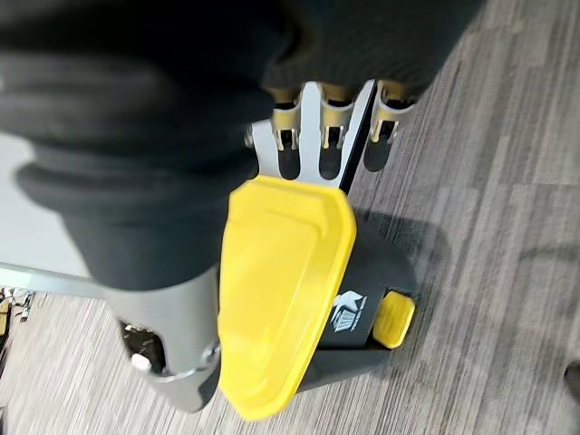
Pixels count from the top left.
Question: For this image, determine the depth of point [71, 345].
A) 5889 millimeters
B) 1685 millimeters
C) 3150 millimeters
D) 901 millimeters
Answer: B

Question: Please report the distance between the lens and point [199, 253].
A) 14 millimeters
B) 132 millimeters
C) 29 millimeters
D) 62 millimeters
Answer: D

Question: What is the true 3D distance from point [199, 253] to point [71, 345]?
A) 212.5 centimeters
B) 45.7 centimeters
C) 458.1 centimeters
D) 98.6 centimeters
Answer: A

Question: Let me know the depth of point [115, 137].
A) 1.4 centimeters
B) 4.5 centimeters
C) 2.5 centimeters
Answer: B

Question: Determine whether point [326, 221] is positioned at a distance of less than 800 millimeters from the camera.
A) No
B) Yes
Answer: B

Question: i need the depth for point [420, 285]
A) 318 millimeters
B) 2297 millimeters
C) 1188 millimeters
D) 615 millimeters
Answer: D

